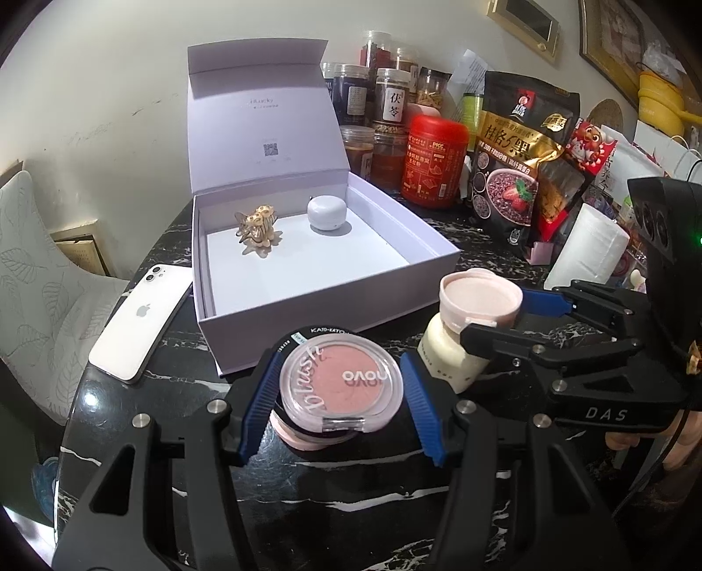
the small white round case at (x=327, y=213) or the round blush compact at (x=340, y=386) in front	round blush compact
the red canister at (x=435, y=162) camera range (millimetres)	378
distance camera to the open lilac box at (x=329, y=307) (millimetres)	192
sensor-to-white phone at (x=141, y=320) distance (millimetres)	199
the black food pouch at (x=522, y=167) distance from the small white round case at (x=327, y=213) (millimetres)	292
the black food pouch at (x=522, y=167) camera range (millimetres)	300
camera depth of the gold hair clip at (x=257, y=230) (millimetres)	287
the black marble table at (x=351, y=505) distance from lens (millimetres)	119
